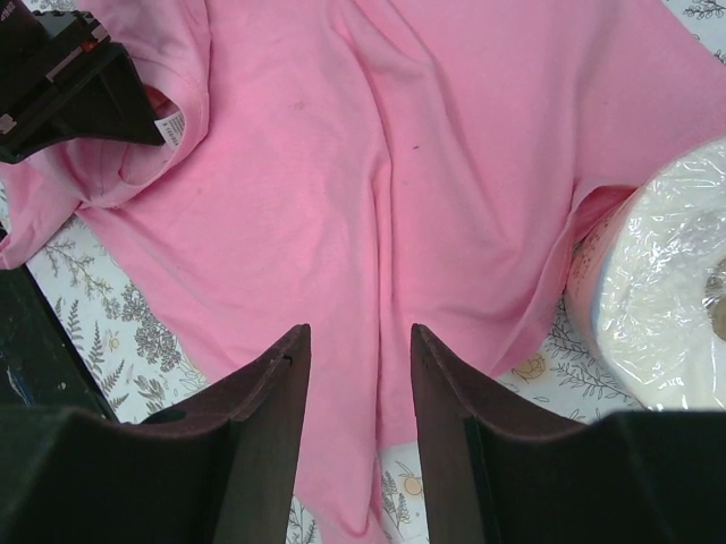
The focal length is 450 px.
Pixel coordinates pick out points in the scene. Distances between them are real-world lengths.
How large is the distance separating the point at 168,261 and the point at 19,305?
18.4 centimetres

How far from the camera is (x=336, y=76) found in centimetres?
29.4

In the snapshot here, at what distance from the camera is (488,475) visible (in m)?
0.06

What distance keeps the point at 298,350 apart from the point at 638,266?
11.8cm

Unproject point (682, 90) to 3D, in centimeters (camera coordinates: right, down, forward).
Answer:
(17.1, -10.0, 23.6)

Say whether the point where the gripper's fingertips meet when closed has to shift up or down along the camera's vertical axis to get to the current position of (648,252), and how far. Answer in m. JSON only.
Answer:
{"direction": "up", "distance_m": 0.028}

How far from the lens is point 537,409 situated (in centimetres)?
8.0

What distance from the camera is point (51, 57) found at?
0.802 feet

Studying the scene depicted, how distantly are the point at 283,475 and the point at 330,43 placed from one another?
10.68 inches

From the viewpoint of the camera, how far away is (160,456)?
45mm

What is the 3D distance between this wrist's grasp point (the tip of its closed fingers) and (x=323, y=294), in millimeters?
153

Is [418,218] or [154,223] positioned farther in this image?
[154,223]

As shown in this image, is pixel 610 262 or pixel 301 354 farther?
pixel 610 262

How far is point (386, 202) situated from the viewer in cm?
28.1

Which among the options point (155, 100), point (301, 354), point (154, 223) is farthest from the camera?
point (154, 223)

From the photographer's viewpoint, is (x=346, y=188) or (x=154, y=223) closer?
(x=346, y=188)

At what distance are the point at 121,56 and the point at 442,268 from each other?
0.24 meters

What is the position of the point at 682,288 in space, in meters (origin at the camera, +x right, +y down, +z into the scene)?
(0.106, 0.004, 0.146)

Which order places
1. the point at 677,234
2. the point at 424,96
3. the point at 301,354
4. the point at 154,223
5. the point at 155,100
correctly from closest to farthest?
1. the point at 301,354
2. the point at 677,234
3. the point at 424,96
4. the point at 155,100
5. the point at 154,223

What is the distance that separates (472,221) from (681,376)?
5.65 inches

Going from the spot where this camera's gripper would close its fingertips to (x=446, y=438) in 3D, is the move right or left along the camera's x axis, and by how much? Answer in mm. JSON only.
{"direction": "right", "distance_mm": 17}

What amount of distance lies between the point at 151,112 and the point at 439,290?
23.9cm

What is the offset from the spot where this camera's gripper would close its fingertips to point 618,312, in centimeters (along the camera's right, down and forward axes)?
(9.0, -0.7, 0.4)

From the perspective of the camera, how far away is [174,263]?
340 mm

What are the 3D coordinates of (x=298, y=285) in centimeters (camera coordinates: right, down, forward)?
(-4.4, 0.6, 30.8)

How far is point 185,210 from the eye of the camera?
0.34 metres

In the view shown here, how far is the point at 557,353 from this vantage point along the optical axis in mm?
257
